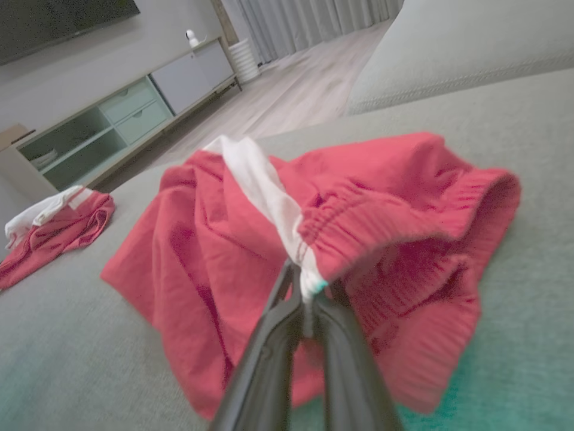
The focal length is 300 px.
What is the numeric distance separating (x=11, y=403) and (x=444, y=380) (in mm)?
302

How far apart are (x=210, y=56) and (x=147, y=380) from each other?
2.978 metres

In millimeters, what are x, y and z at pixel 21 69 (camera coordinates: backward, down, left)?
(-1870, -884, 1603)

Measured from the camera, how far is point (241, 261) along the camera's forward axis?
13.6 centimetres

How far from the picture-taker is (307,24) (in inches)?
134.84

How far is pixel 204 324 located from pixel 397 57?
0.568m

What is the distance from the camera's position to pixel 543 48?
0.374 m

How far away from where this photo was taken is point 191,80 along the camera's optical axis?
2482mm

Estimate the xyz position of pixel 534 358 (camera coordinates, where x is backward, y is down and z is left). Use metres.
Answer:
(-0.093, 0.050, -0.088)

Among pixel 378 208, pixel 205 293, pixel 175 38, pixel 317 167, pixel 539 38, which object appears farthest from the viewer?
pixel 175 38

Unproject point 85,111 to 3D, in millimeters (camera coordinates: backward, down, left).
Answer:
(-1976, -657, 1276)

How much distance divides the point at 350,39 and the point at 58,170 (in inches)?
105.45

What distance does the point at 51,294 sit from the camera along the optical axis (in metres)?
0.309

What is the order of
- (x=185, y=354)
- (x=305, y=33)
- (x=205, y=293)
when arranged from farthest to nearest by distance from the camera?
(x=305, y=33) > (x=205, y=293) > (x=185, y=354)

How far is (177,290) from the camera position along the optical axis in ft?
0.457

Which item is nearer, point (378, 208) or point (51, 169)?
point (378, 208)

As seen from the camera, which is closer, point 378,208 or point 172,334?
point 378,208

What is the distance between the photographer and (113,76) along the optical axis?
92.34 inches

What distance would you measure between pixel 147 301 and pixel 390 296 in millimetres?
131

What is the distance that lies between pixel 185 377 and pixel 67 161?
2.248 metres

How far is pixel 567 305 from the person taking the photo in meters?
0.100

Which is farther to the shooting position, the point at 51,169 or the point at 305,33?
the point at 305,33

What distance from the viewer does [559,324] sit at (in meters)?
0.097
